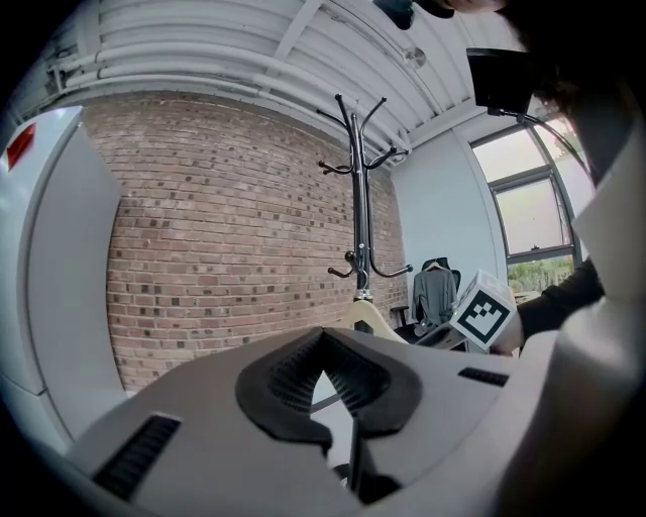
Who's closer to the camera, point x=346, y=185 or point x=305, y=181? point x=305, y=181
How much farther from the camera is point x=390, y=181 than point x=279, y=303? 108.8 cm
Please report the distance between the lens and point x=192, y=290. 65.3 cm
